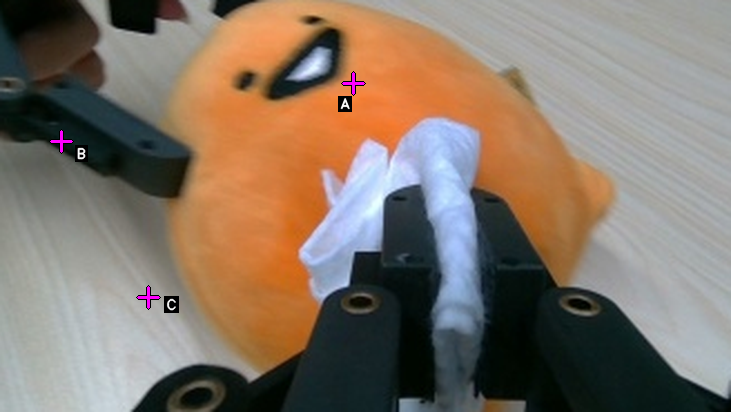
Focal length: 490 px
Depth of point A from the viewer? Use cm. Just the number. 11.1
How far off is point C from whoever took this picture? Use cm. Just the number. 20.7
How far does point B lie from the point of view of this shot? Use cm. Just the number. 13.4
